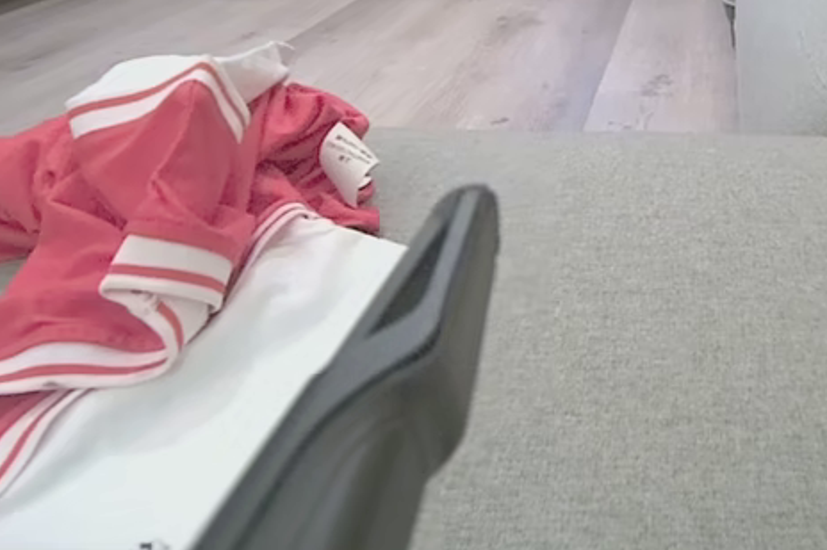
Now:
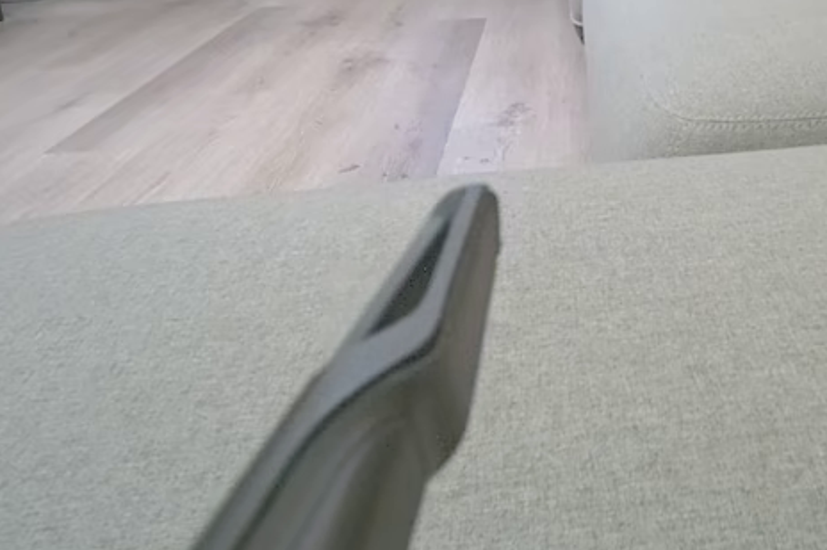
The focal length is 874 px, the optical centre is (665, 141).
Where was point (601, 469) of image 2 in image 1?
[807, 416]
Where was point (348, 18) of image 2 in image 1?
out of view
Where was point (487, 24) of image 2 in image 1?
out of view
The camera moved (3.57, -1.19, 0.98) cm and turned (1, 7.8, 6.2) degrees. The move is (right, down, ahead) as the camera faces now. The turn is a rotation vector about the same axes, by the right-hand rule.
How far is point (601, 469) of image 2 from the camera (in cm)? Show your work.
Match in image 1: (807, 416)
Lens distortion: small
Corrected for the turn = (807, 416) rotated by (-1, -7.8, -6.2) degrees = (717, 418)
Disparity in x = 717 − 601 = 116 px
Pixels from centre = 717 − 665 = 52 px
Depth = (focal length × move right − pixels from centre × move ahead) ÷ disparity = (874 × 3.57 − 52 × 0.98) ÷ 116 = (3120.18 − 50.96) ÷ 116 = 3069.22 ÷ 116 = 26.5 cm
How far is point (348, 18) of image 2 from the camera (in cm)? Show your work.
Match in image 1: out of view, so can't triangulate
Depth ≈ 248.7 cm
